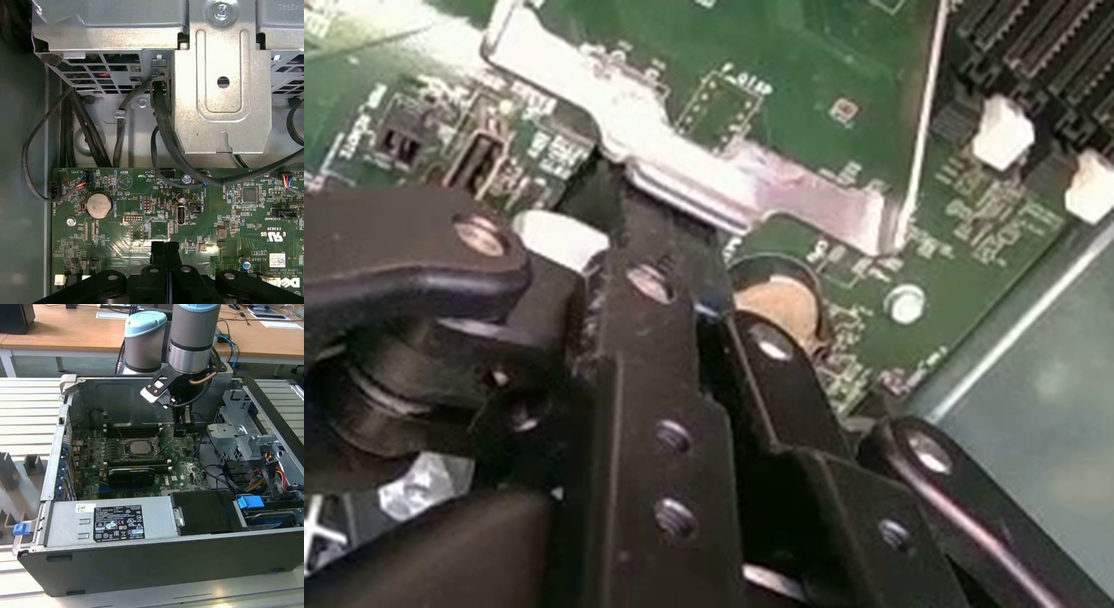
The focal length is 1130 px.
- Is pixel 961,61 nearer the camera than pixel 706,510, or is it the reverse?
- Pixel 706,510
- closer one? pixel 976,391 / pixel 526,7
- Pixel 526,7
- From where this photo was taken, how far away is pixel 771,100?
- About 19.9 centimeters
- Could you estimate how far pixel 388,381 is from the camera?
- About 11.0 centimeters
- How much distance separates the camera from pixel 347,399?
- About 10.9 centimeters
